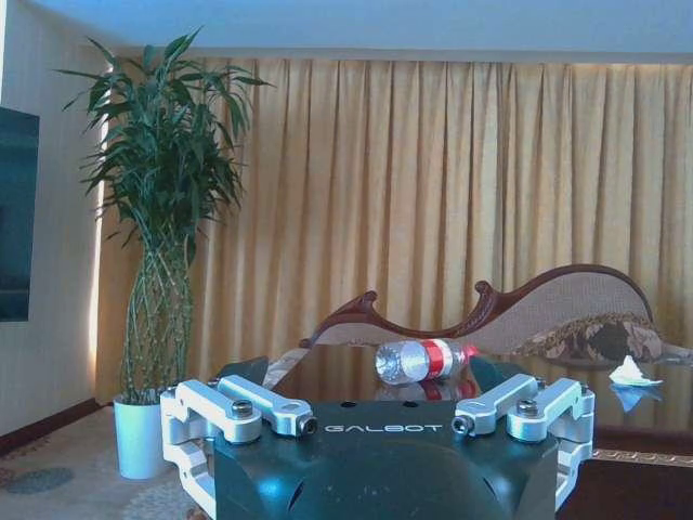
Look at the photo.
From where the picture was taken, the white scrap at <633, 374> is about 2.3 ft away.
In the real scene, pixel <344, 184> and the white scrap at <633, 374> are separated by 7.0 ft, point to point.
The depth of pixel <344, 184> exceeds that of pixel <36, 141> by 2.4 ft.
The camera sees the bottle at <422, 361> at a depth of 2.1 ft.
Of pixel <109, 302> and pixel <628, 499>, the camera is farther from pixel <109, 302>.
The depth gap between pixel <517, 317> and the farther pixel <59, 413> is 1.4 ft.
The camera depth at pixel <600, 308> is 6.4 ft.
